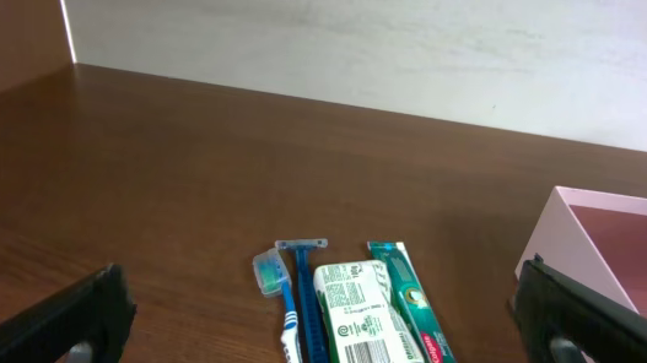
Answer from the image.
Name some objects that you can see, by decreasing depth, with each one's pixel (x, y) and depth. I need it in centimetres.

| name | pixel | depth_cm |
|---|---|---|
| blue white toothbrush | [271, 275] | 31.2 |
| green toothpaste tube | [409, 298] | 29.5 |
| blue disposable razor | [317, 346] | 26.0 |
| white green soap package | [361, 320] | 25.9 |

